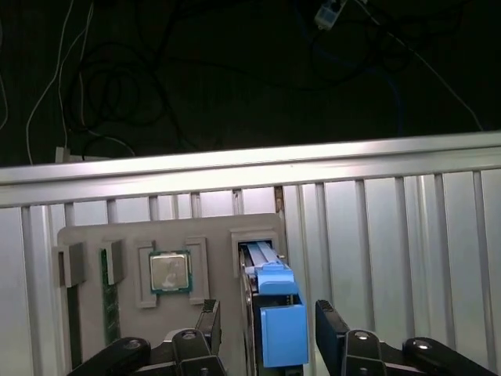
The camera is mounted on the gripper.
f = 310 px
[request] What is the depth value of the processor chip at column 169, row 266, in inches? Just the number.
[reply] 11
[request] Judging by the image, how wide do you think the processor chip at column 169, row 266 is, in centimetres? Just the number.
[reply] 3
